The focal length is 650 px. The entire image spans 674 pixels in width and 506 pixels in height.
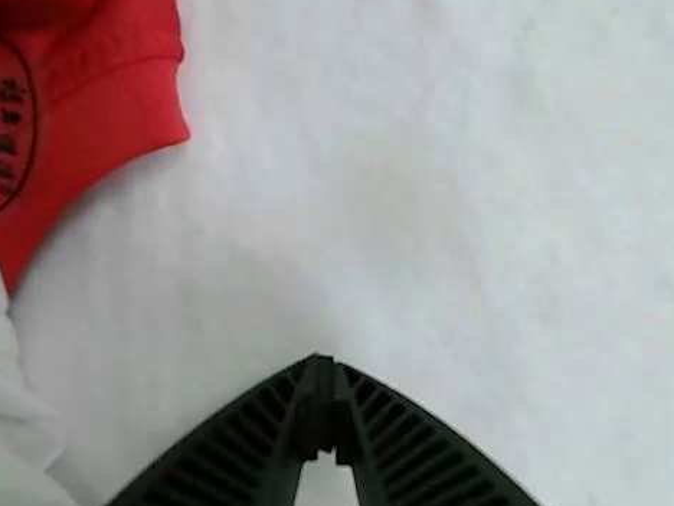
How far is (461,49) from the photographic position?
0.121 metres

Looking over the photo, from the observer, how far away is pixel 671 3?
4.52 inches

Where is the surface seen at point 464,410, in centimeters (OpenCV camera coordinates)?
(2.5, 3.1, 12.6)

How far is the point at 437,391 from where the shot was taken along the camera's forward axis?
0.417 ft

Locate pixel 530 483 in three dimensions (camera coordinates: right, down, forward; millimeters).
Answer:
(39, 46, 126)

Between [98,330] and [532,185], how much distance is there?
0.091 m

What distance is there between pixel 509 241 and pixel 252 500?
6.6 centimetres

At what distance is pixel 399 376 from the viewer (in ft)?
0.420

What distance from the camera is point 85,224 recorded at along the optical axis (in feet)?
0.433

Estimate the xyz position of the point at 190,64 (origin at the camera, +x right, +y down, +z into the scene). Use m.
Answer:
(-0.028, -0.036, 0.128)

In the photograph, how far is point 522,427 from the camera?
0.410 feet

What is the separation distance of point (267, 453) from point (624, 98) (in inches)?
3.46

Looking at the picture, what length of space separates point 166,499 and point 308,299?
50mm

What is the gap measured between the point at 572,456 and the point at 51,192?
0.362 feet

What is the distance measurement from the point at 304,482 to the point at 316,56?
8.4cm

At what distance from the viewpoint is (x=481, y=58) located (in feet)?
0.395

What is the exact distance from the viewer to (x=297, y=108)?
126 millimetres

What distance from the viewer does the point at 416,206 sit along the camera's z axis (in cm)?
12.5
